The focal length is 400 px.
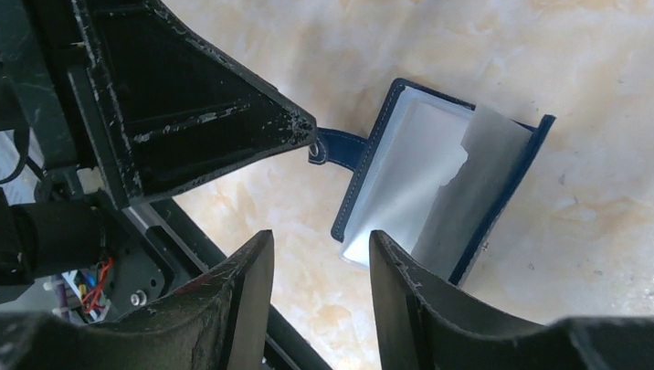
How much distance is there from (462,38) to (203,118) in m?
0.142

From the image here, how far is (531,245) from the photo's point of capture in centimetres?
19.7

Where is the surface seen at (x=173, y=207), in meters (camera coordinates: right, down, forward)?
(-0.127, 0.019, 0.328)

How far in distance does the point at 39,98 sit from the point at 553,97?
210mm

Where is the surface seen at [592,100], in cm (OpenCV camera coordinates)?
(12.4, -4.0, 18.1)

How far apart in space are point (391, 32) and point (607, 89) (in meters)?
0.113

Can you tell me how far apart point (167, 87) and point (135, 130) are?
1.9cm

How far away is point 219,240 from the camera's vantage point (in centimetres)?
30.1

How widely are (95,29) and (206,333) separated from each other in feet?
0.335

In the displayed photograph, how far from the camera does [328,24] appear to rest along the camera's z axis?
0.803 feet

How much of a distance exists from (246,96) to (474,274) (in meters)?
0.150

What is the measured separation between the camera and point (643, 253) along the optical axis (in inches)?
6.89

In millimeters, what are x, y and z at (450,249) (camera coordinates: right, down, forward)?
(55, 29, 175)

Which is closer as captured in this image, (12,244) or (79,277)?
(12,244)

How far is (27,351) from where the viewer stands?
0.103ft

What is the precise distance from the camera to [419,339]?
70 mm

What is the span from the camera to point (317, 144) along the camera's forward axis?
0.230 metres

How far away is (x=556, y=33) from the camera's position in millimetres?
186

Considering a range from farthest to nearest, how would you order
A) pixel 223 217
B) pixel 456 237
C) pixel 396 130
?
pixel 223 217 → pixel 396 130 → pixel 456 237

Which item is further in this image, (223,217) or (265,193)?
(223,217)

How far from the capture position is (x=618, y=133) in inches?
6.96

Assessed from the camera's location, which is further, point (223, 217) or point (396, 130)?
point (223, 217)

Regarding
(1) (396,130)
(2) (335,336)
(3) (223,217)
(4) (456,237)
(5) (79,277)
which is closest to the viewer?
(4) (456,237)
